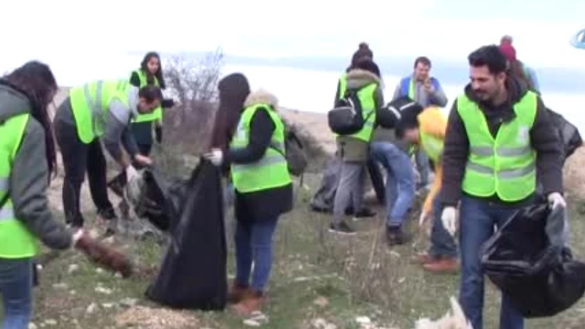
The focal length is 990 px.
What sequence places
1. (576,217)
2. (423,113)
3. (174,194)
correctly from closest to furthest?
(174,194) < (423,113) < (576,217)

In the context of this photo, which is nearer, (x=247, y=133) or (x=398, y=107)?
(x=247, y=133)

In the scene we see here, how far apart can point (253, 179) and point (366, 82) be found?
10.2ft

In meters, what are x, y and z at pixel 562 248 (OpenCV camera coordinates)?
(1.44, 0.45, 5.37)

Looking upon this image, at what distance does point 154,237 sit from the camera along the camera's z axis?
8193 mm

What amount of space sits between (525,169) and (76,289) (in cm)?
319

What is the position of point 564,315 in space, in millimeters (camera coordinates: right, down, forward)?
(1887, 1051, 6976)

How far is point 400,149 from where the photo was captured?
9036 millimetres

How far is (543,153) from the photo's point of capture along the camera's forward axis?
5.44 metres

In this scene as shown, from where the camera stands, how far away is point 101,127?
7867 mm

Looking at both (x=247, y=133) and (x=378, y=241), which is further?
(x=378, y=241)

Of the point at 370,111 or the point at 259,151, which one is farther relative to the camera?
the point at 370,111

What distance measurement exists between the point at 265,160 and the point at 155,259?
1.93 m

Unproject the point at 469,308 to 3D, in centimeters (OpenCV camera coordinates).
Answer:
(100, 81, 566)

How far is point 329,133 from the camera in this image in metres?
24.8

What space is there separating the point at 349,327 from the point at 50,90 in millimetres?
2667

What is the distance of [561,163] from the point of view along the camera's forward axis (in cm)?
551

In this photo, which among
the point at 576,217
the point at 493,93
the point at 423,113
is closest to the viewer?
the point at 493,93

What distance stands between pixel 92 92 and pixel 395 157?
2816 mm

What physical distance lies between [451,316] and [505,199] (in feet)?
2.29

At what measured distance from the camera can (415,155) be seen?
37.6 feet

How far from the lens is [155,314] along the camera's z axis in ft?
20.1

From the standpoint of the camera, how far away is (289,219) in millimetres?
9856
